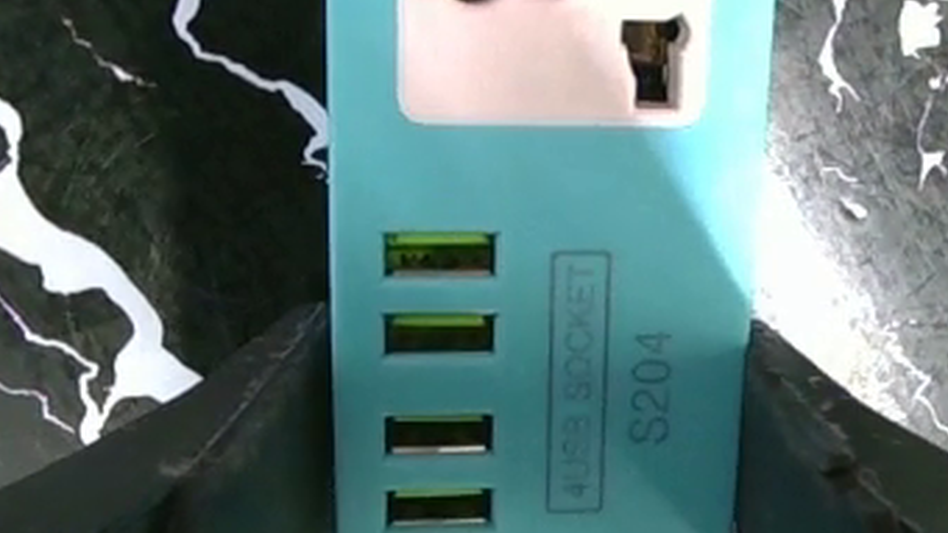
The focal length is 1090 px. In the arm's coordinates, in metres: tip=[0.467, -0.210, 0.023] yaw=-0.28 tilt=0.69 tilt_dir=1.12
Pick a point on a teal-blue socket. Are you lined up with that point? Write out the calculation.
Teal-blue socket: at (550, 227)
Where the gripper would land if lowered straight down: (539, 349)
Gap right in the picture ≈ -0.002 m
Gap up in the picture ≈ 0.022 m
Picture right, in the arm's axes = (cos(yaw), sin(yaw)) = (cos(-0.28), sin(-0.28)) = (0.961, -0.276)
Picture up, in the arm's axes = (-sin(yaw), cos(yaw)) = (0.276, 0.961)
Move = gap right × picture right + gap up × picture up = -0.002 × (0.961, -0.276) + 0.022 × (0.276, 0.961) = (0.004, 0.022) m
New position = tip + move = (0.467, -0.210) + (0.004, 0.022) = (0.471, -0.188) m
Distance to move = √(0.004² + 0.022²) = 0.022 m
Lined up (within 0.02 m)? 0.022 ≥ 0.02, so no
